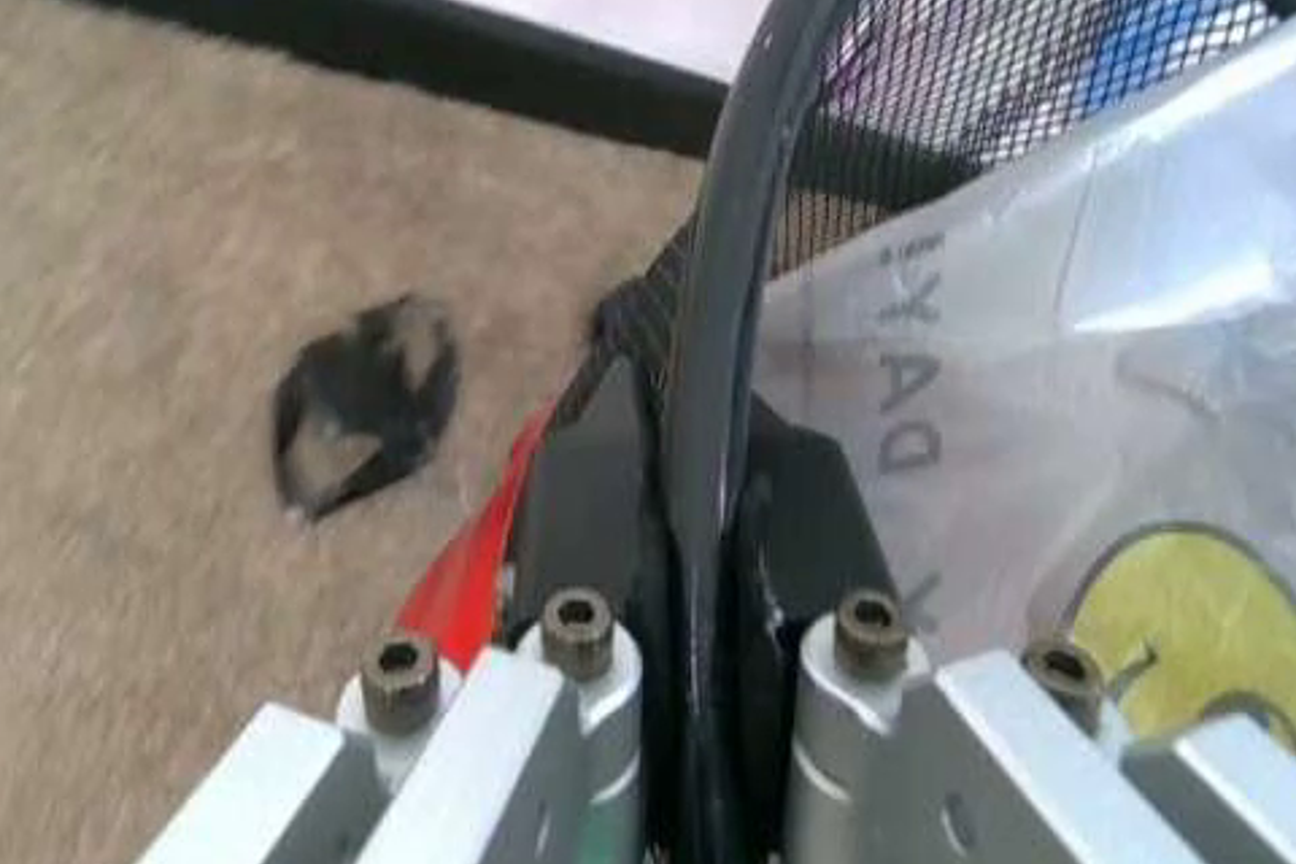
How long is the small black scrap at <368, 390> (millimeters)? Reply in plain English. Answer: Around 90 mm, longest side.
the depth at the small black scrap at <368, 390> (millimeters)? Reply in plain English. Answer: 399 mm from the camera.
